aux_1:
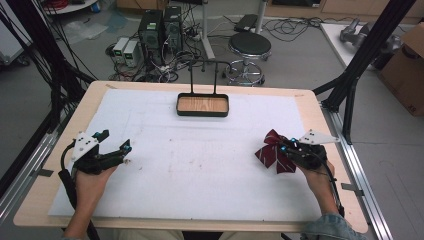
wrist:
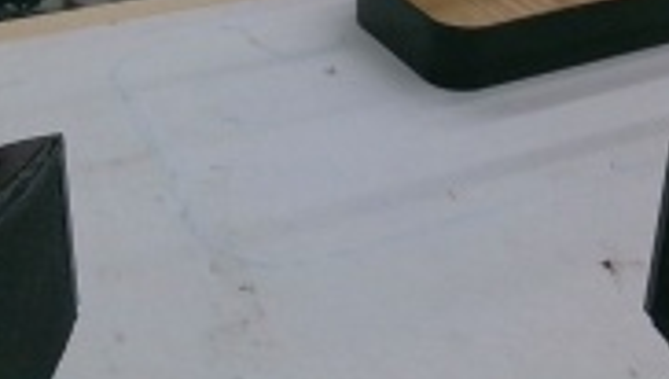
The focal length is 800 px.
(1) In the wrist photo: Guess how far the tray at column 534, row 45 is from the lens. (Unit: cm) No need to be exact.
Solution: 36
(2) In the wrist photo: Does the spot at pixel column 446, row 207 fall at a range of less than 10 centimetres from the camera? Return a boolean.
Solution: false
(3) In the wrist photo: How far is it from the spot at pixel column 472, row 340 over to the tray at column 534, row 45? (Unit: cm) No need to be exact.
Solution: 17
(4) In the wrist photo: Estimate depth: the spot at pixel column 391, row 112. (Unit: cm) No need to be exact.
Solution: 34
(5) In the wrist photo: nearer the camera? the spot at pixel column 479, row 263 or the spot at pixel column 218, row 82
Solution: spot at pixel column 479, row 263
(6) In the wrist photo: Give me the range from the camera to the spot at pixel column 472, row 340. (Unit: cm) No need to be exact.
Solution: 24
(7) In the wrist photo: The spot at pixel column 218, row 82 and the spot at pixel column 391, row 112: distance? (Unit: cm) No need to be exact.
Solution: 8
